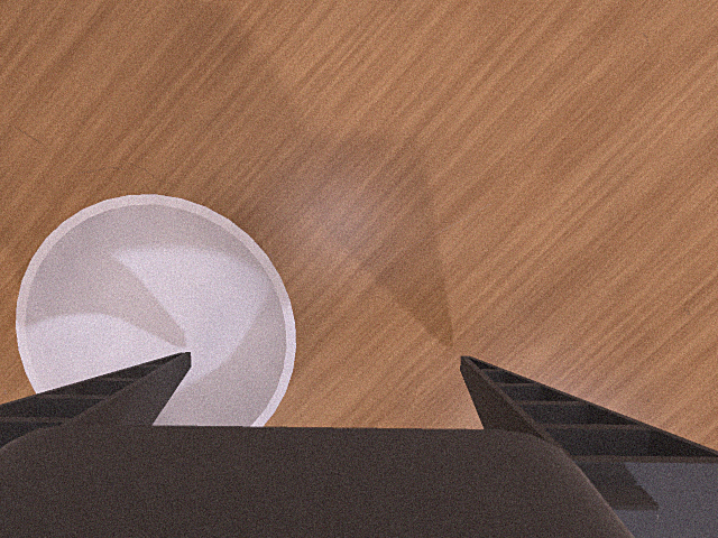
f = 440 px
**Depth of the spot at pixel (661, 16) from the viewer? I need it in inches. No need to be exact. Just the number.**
6

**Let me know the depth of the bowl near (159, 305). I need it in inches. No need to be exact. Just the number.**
6

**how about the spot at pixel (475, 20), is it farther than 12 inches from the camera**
No.

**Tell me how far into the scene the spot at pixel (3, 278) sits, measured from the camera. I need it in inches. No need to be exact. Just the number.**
6

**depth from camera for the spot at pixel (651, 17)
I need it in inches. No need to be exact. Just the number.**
6

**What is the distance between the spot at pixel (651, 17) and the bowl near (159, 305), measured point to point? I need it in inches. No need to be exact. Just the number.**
8

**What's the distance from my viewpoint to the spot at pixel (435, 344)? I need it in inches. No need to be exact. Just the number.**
6

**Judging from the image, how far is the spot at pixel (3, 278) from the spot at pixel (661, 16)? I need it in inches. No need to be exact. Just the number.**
10

